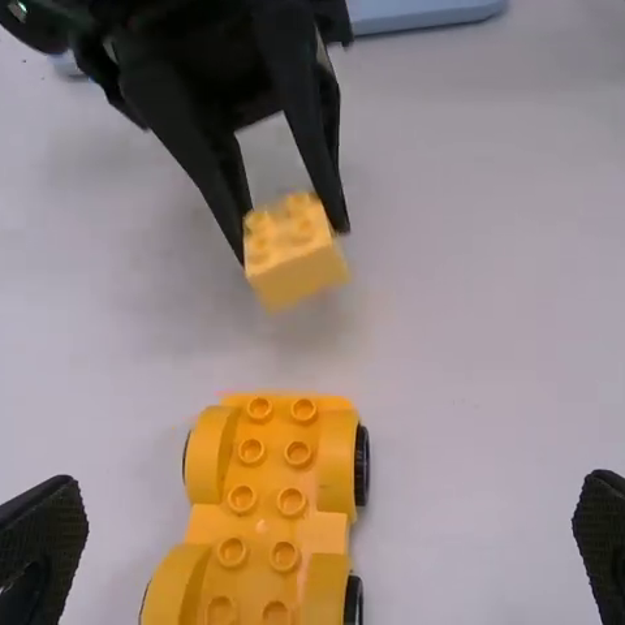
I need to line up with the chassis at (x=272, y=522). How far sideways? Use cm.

1.8 cm left, more or less.

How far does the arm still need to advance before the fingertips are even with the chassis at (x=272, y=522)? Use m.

The chassis at (x=272, y=522): 0.043 m.

